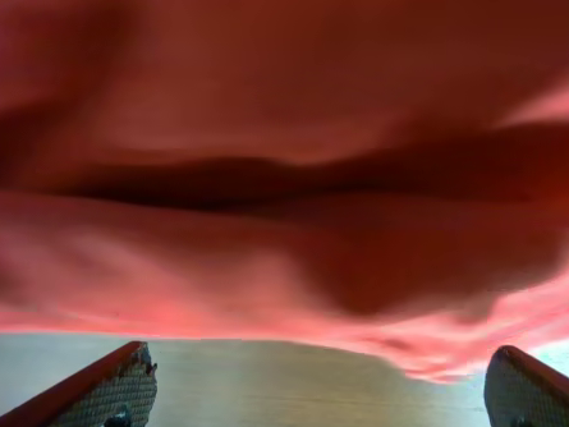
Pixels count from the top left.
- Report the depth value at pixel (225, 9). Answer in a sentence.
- It's roughly 2.9 inches from the lens.
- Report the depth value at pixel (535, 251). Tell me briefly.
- Approximately 3.5 inches.
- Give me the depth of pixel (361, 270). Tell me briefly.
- About 3.9 inches from the camera.
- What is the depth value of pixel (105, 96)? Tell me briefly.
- About 3.5 inches from the camera.
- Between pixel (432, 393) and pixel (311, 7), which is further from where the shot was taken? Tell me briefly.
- Pixel (432, 393).
